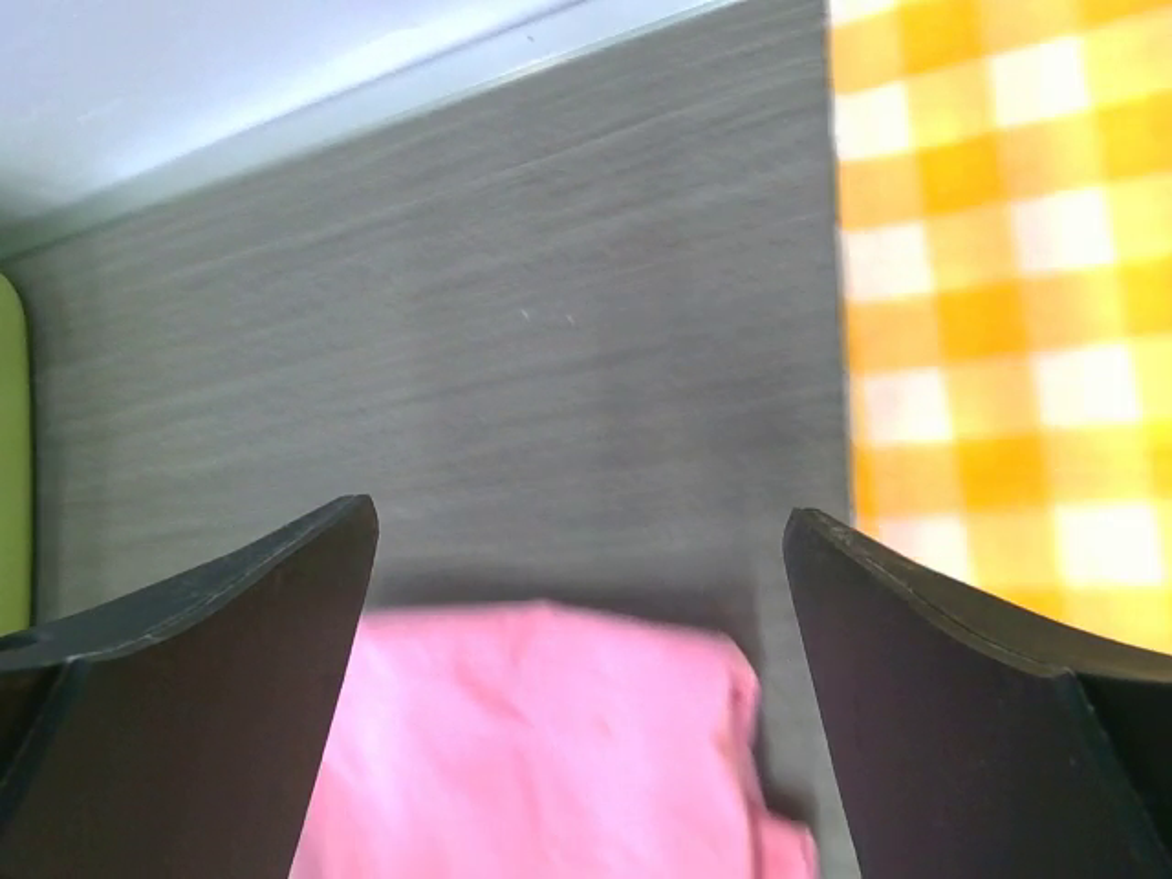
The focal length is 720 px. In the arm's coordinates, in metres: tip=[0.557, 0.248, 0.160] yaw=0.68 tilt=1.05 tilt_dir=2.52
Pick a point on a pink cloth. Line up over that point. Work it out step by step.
Pink cloth: pixel (515, 740)
Going straight down, the gripper lands at: (728, 525)
Offset right in the image ≈ -0.083 m
Offset up in the image ≈ -0.085 m
Image right, in the arm's axes = (cos(yaw), sin(yaw)) = (cos(0.68), sin(0.68)) = (0.778, 0.629)
Image up, in the arm's axes = (-sin(yaw), cos(yaw)) = (-0.629, 0.778)
Move = offset right × image right + offset up × image up = -0.083 × (0.778, 0.629) + (-0.085) × (-0.629, 0.778) = (-0.011, -0.118) m
Goal = tip + move = (0.557, 0.248) + (-0.011, -0.118) = (0.546, 0.130) m
Length of the move = √((-0.011)² + (-0.118)²) = 0.119 m
Lined up before moving (within 0.02 m)? 0.119 ≥ 0.02, so no
